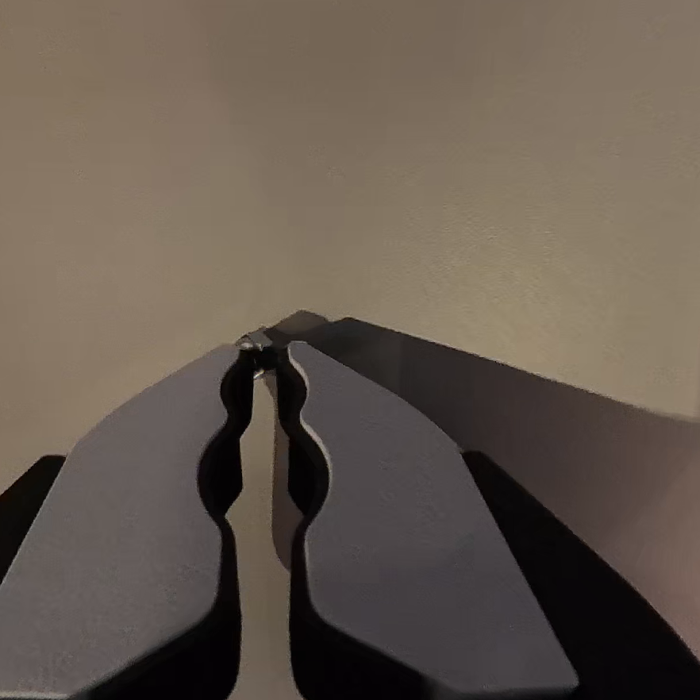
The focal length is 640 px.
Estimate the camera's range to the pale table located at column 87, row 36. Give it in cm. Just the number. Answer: 15.7
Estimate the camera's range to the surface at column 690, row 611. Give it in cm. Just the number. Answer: 12.4
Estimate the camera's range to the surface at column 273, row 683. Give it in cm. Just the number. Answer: 16.3
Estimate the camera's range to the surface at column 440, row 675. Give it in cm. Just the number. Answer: 6.5
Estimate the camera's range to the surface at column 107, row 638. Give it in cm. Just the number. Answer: 6.5
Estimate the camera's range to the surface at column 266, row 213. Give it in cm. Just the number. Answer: 14.5
